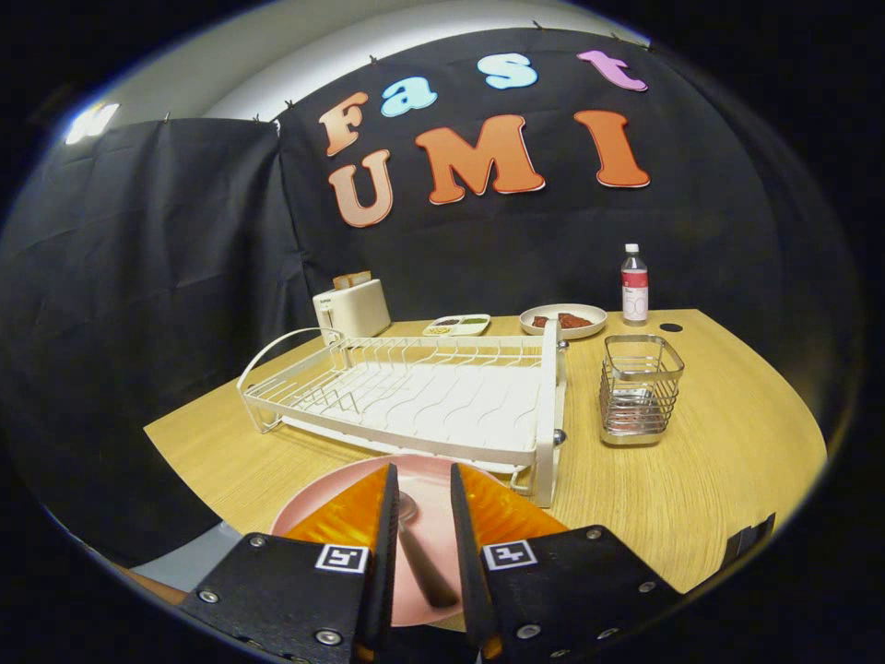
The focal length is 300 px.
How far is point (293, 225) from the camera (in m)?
1.086
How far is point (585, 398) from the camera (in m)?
0.325
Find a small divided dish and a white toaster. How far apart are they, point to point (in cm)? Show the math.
Small divided dish: at (457, 325), depth ~ 72.6 cm
White toaster: at (352, 307), depth ~ 71.4 cm
Difference across the image ~ 25.9 cm
Depth difference = 72.6 - 71.4 = 1.2 cm
Distance = sqrt(difference across the image**2 + depth difference**2) = sqrt(25.9**2 + 1.2**2) = 25.9 cm
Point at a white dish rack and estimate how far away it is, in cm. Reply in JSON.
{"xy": [409, 397], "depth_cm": 42.5}
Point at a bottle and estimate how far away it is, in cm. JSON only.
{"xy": [634, 286], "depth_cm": 49.0}
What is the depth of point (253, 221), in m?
0.954
